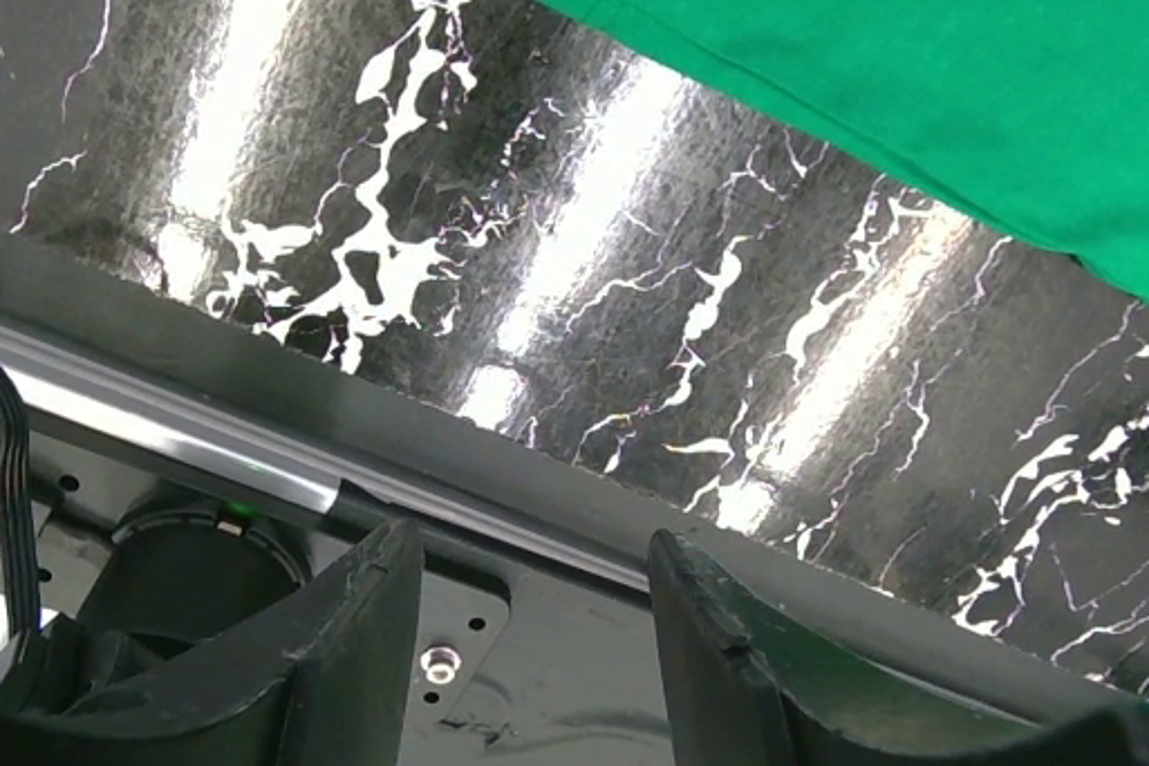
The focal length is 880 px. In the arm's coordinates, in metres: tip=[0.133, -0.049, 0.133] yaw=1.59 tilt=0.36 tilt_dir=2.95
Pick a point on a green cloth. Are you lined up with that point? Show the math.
Green cloth: pixel (1040, 59)
Where the gripper would land: (508, 293)
Error right in the image ≈ 0.144 m
Error up in the image ≈ 0.066 m
Image right, in the arm's axes = (cos(yaw), sin(yaw)) = (cos(1.59), sin(1.59)) = (-0.019, 1.000)
Image up, in the arm's axes = (-sin(yaw), cos(yaw)) = (-1.000, -0.019)
Move = error right * image right + error up * image up = 0.144 * (-0.019, 1.000) + 0.066 * (-1.000, -0.019) = (-0.069, 0.143) m
Goal = tip + move = (0.133, -0.049) + (-0.069, 0.143) = (0.064, 0.094) m
Length of the move = sqrt((-0.069)^2 + 0.143^2) = 0.159 m
Lined up (within 0.02 m)? 0.159 >= 0.02, so no
